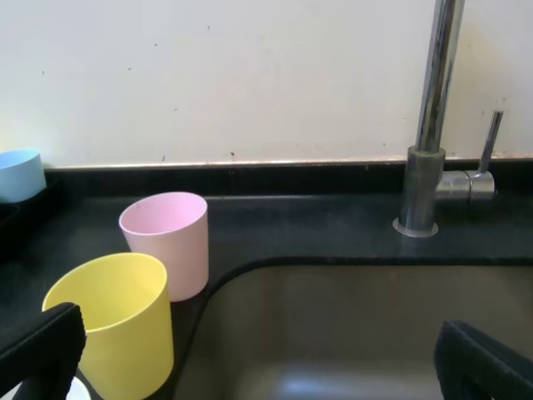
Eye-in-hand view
Estimate the left/right move needed to align the gripper with the faucet. In cm, please.
Answer: Approximately 17.4 centimeters to the right.
how much left or right till im lined up with the yellow cup at (117,285)
In cm, please.
Answer: 11.0 centimeters to the left or so.
Do you know how far the fingertips are from the pink cup at (163,220)? In cm, please.
Answer: It's 25.8 centimeters.
